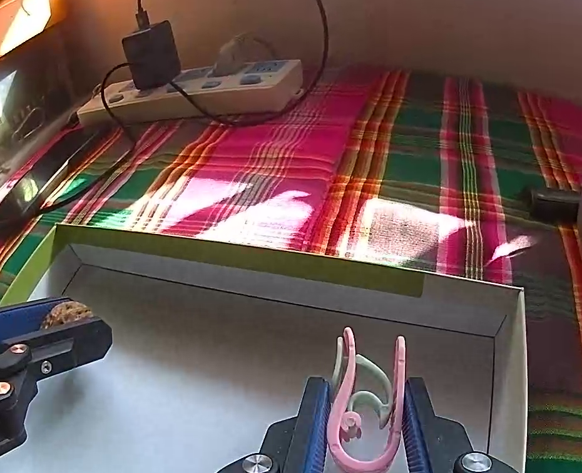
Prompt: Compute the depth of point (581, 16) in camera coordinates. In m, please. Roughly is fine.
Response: 0.25

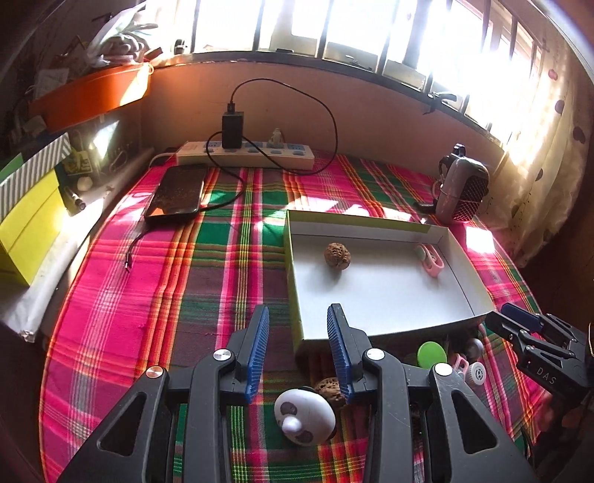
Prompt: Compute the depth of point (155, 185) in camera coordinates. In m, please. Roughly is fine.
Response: 0.31

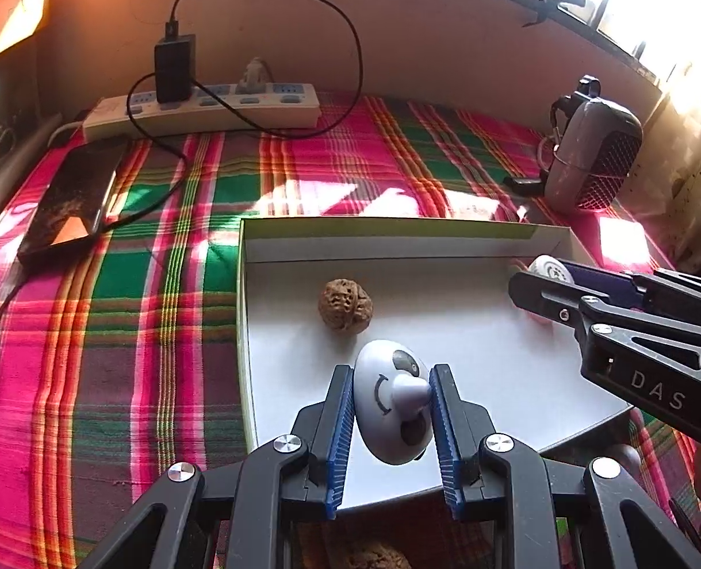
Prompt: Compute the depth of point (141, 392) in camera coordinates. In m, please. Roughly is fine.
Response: 0.15

